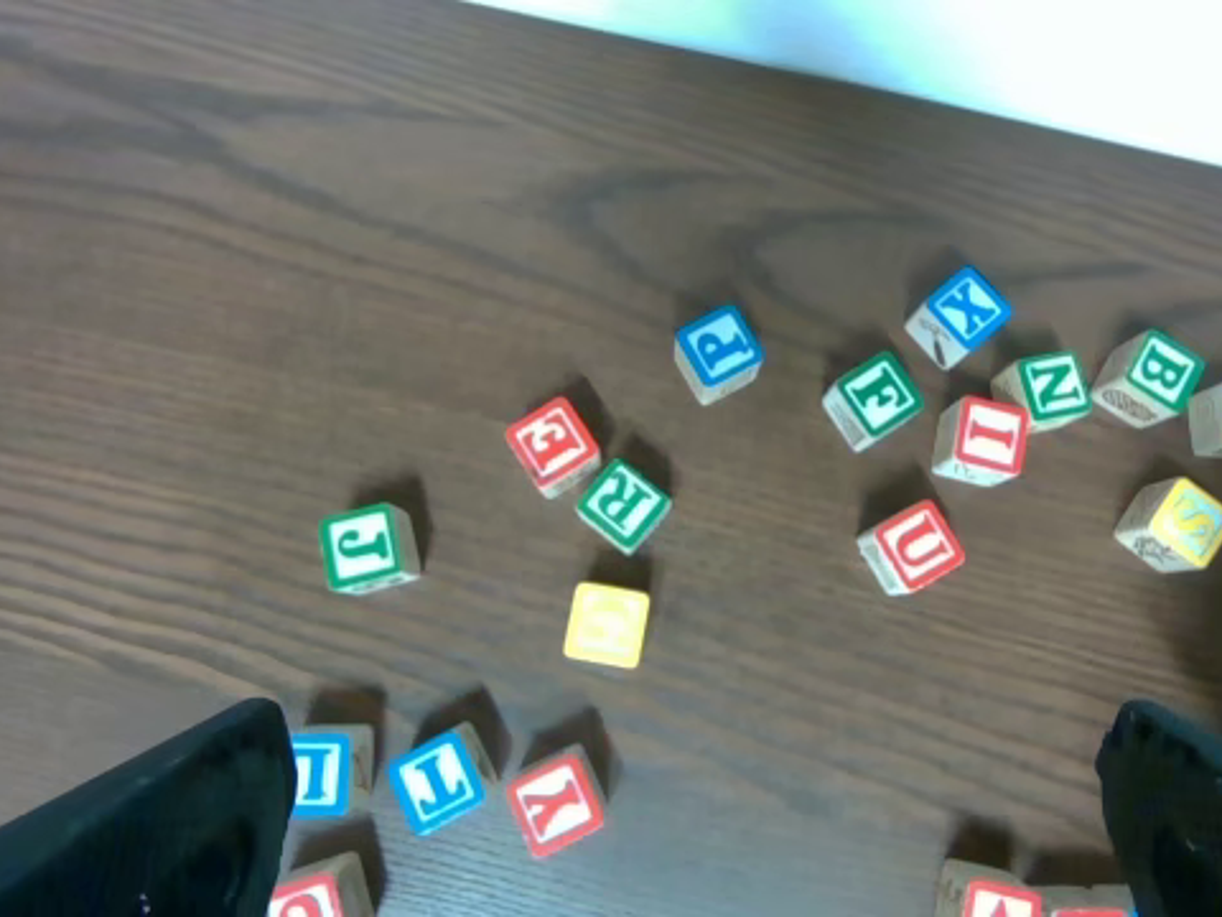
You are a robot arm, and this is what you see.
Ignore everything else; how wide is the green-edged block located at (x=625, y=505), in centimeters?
~3.2 cm
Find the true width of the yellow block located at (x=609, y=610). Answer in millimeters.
~31 mm
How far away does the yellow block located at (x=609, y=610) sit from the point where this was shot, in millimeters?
~335 mm
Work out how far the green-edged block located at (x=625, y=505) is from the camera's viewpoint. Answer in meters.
~0.343 m
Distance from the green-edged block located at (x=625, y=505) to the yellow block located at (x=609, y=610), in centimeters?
~4.3 cm
